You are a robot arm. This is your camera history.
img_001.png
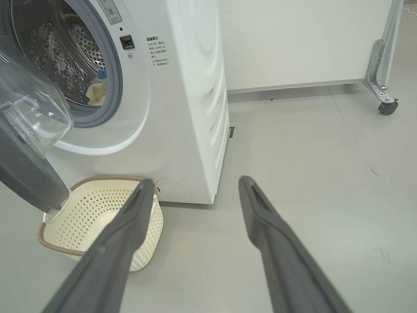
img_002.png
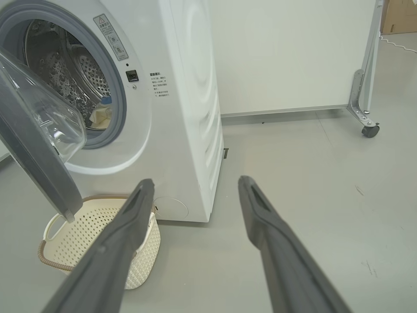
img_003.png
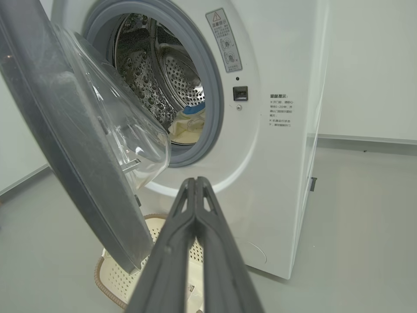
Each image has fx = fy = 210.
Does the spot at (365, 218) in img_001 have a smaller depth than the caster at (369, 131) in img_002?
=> yes
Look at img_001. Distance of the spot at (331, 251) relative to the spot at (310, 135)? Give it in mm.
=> 461mm
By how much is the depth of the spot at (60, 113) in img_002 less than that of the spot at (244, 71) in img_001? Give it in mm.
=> 590mm
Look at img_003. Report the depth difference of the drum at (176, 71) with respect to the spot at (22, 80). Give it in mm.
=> 559mm
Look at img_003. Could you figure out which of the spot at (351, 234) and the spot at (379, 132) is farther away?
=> the spot at (379, 132)
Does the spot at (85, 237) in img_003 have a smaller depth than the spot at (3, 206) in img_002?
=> yes
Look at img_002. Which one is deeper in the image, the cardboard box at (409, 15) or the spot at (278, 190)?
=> the cardboard box at (409, 15)
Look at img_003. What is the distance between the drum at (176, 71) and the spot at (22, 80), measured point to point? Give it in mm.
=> 603mm
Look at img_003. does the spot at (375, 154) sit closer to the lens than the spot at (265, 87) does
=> no
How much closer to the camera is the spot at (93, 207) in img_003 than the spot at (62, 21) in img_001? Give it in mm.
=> 474mm
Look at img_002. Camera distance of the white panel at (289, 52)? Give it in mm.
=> 946mm
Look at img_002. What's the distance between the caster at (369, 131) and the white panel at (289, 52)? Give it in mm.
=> 469mm
